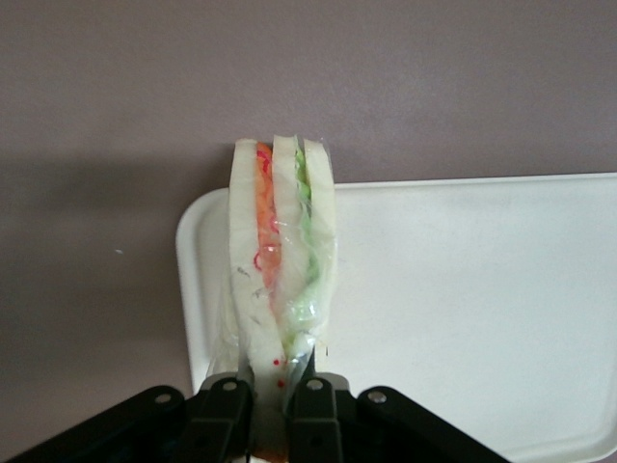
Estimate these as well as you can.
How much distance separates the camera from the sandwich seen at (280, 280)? That's 134 millimetres.
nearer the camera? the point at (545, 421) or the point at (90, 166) The point at (90, 166) is closest.
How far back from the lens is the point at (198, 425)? About 91 millimetres.
